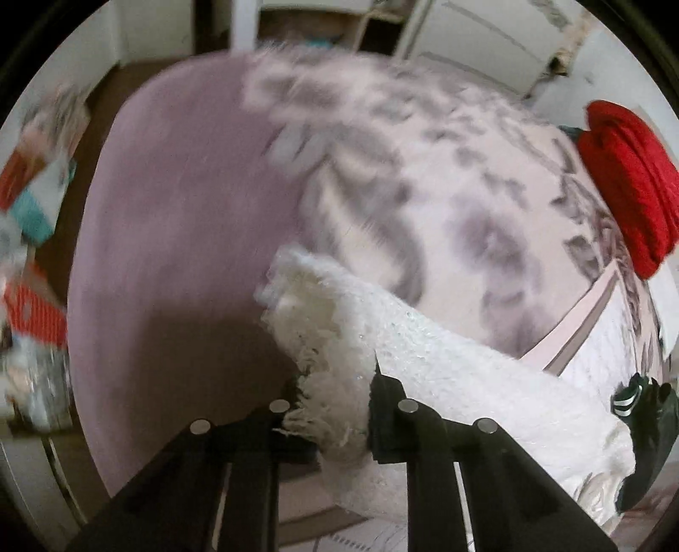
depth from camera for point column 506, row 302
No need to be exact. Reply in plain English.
Maybe 9 inches.

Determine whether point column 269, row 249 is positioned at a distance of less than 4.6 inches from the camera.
Nope.

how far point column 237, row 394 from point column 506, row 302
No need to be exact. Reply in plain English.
Straight line: 10 inches.

